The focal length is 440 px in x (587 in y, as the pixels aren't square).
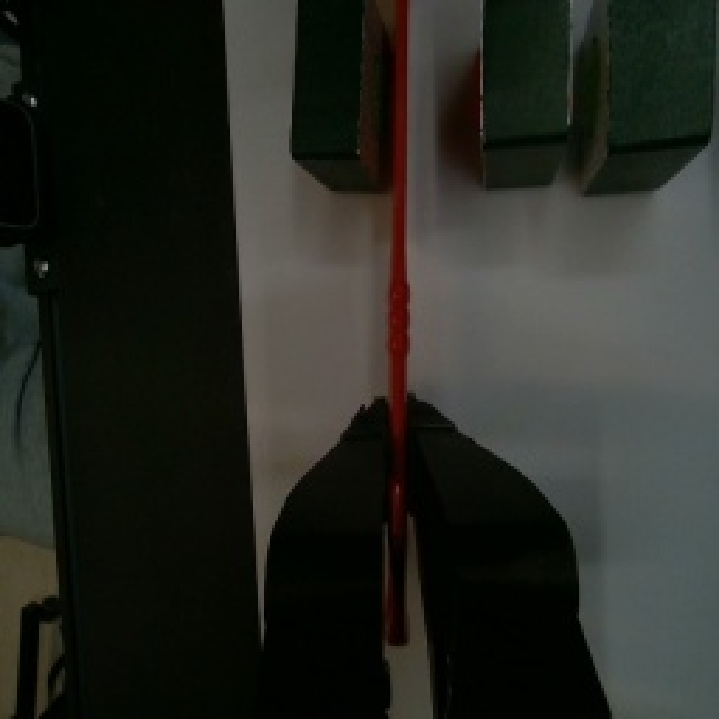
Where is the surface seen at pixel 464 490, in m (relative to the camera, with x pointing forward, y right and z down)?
(0.085, 0.020, 0.019)

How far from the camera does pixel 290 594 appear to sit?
0.07 metres

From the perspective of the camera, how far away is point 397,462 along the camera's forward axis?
4.32 inches

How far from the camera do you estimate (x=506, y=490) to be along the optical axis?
3.30 inches

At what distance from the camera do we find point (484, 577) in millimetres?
71

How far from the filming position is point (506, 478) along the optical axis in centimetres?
8.7

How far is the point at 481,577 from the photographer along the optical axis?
0.07 metres

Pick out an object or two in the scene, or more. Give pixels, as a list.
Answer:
- sushi roll (332,85)
- red knife (397,254)

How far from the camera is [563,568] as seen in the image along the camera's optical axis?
71 mm

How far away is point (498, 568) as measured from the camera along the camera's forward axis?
0.07 metres
